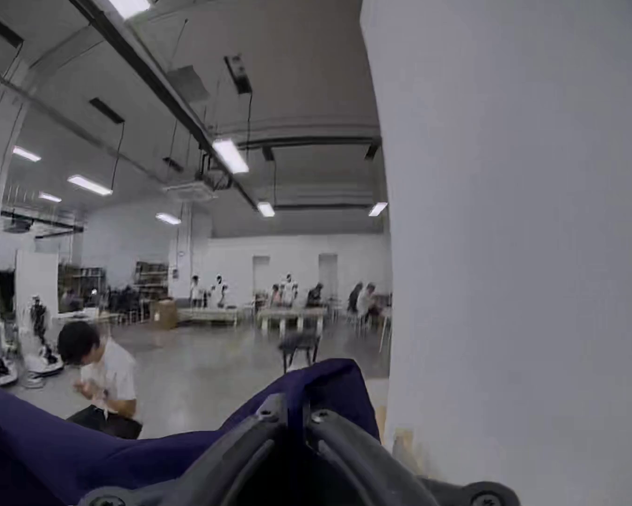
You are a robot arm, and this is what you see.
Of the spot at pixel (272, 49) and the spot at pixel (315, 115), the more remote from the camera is the spot at pixel (315, 115).
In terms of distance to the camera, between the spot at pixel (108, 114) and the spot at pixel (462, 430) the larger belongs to the spot at pixel (108, 114).
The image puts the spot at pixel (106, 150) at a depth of 14.0 feet.
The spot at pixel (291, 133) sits 18.0 feet from the camera.
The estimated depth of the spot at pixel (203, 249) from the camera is 24.4 feet.
